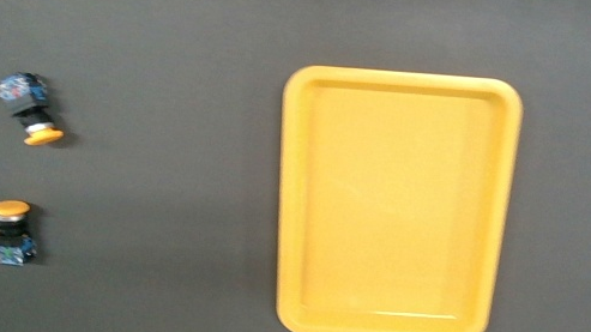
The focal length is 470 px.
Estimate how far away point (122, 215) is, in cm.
58.9
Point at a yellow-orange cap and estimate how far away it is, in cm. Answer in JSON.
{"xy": [6, 207], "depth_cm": 56.3}
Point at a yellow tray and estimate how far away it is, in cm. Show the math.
Pixel: (398, 160)
Endpoints: (280, 198), (505, 213)
Apparent size = √((505 - 280)² + (213 - 198)²) = 225 px
Physical size ≈ 26.7 cm
Distance from the camera = focal length × physical size / apparent size = 470 × 26.7 / 225 = 55.8 cm
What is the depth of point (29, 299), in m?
0.621
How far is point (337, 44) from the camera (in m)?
0.530
